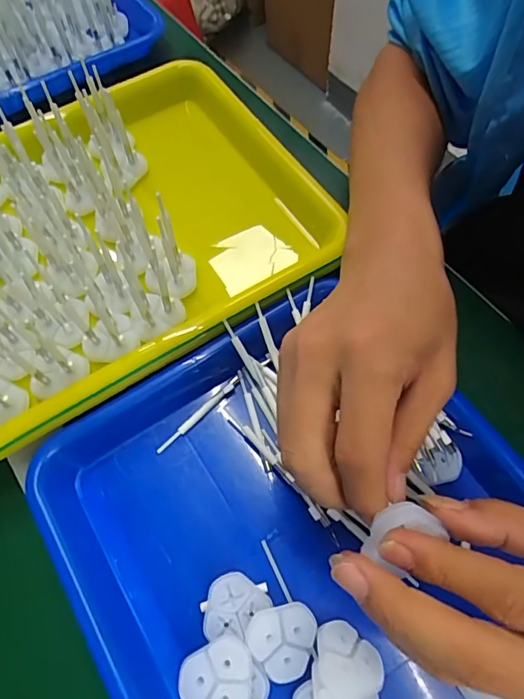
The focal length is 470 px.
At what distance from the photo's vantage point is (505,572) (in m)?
0.163

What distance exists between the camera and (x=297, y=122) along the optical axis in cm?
138.5

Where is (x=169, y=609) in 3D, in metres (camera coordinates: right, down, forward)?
(-0.052, 0.147, 0.271)

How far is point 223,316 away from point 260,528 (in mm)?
133

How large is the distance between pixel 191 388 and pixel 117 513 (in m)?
0.090

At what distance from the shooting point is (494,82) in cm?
25.9

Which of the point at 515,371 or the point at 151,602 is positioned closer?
the point at 151,602

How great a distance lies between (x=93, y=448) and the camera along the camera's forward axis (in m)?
0.302

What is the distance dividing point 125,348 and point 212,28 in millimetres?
1506

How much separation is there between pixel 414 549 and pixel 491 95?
0.248 meters

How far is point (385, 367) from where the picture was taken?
17.6 centimetres

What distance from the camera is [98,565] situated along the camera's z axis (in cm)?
28.0

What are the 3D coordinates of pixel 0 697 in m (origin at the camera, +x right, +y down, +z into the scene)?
(-0.326, 0.433, 0.602)

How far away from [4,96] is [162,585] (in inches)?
16.98

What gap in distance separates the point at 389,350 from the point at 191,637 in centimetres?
20.0

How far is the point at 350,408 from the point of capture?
0.586 feet

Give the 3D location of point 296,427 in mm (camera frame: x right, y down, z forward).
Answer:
(14, 31, 190)

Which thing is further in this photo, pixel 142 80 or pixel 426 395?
pixel 142 80

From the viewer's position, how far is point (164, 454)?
0.308 meters

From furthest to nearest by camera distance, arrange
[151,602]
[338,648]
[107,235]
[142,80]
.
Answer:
[142,80] > [107,235] > [151,602] > [338,648]

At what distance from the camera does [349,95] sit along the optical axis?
1403 millimetres

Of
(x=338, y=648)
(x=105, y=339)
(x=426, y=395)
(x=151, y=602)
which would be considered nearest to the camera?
(x=426, y=395)

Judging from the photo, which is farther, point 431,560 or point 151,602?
point 151,602
